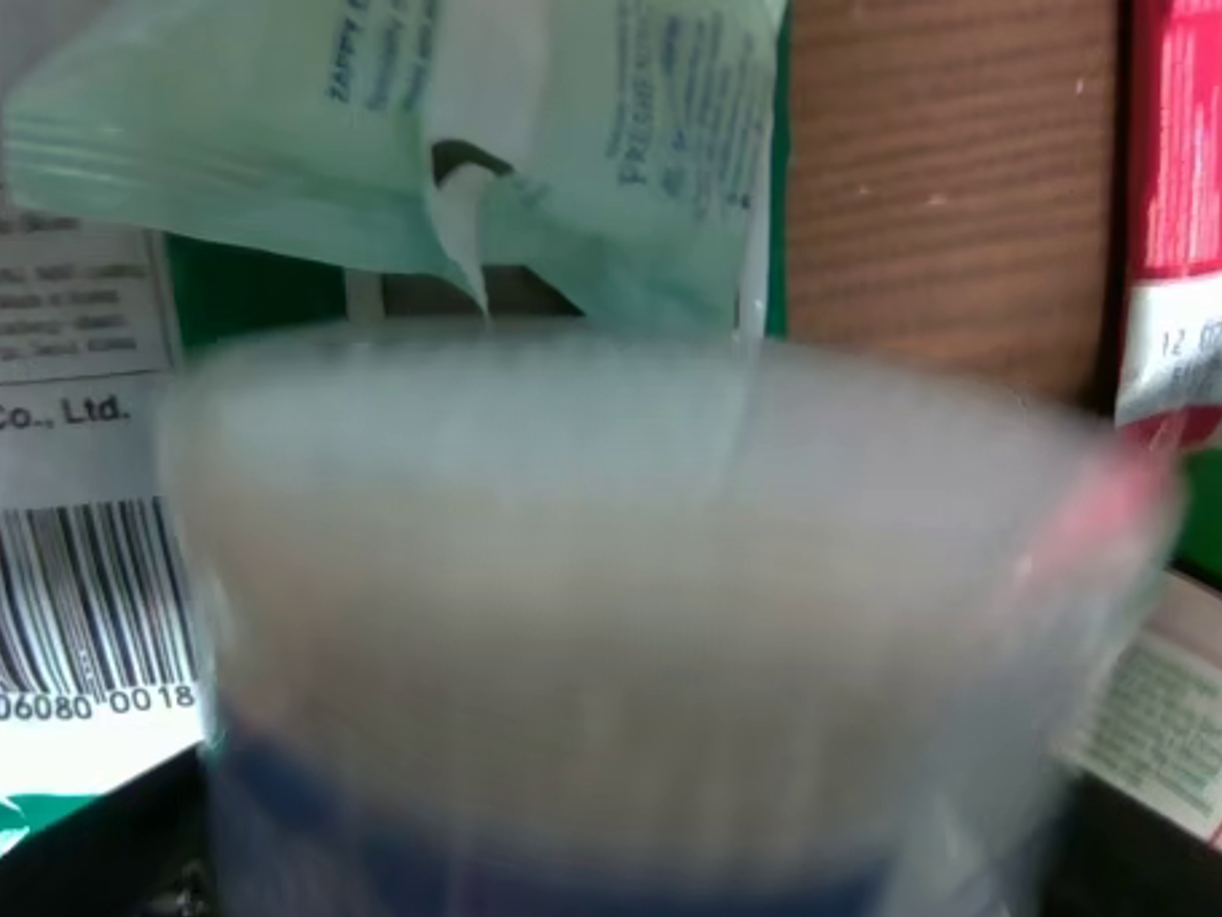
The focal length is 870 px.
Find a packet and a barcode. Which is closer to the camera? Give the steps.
Packet: pixel (438, 138), depth ≈ 8.4 cm
Barcode: pixel (52, 585), depth ≈ 11.3 cm
Comparison: 8.4 < 11.3
Answer: packet
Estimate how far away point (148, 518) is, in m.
0.112
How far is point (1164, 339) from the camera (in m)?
0.147
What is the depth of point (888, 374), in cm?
14.8
